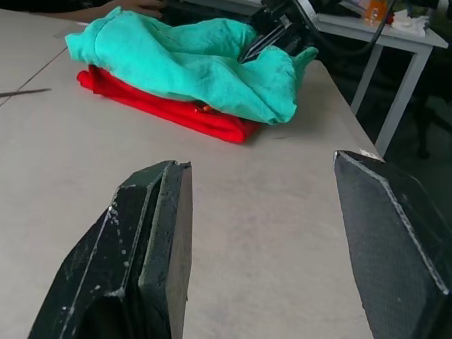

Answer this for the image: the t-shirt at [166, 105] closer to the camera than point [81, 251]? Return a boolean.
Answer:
False
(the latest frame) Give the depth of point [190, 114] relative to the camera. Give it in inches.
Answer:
About 14.9 in.
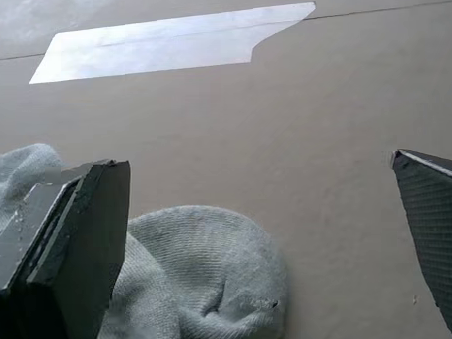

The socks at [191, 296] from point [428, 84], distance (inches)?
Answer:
About 6.5 in.
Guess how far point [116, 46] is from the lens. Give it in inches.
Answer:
About 11.8 in.
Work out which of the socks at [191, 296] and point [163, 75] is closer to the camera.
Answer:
The socks at [191, 296].
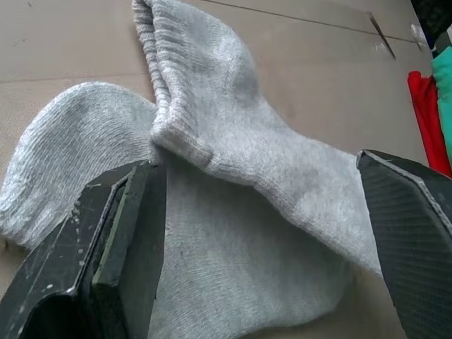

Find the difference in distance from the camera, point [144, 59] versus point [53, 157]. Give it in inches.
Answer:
About 2.0 in.
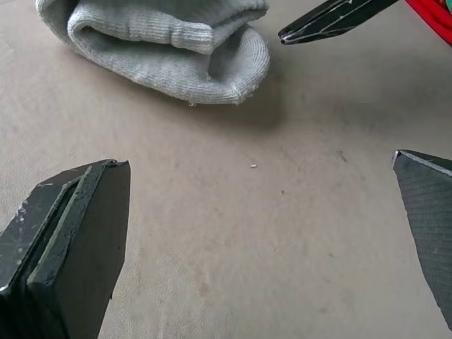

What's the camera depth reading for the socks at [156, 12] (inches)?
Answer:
About 7.5 in.
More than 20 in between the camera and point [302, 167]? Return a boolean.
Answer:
False
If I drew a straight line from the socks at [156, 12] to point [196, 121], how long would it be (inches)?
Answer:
About 2.3 in.
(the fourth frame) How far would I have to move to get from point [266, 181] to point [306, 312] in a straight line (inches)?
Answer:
About 2.5 in.
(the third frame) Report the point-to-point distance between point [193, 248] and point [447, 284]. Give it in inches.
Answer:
About 3.4 in.
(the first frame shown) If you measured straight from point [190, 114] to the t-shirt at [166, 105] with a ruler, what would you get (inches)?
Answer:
About 1.1 in.
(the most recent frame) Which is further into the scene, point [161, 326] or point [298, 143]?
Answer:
Point [298, 143].
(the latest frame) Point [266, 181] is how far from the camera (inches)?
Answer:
About 7.8 in.
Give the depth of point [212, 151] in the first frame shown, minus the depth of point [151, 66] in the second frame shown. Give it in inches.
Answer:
3.2 in.
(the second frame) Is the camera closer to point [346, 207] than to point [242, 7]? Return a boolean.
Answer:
True
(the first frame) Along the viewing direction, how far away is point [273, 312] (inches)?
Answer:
About 8.8 in.
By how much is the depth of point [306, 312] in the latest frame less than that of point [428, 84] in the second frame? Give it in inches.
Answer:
1.8 in.
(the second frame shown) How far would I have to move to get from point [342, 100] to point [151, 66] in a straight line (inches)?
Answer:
About 5.4 in.
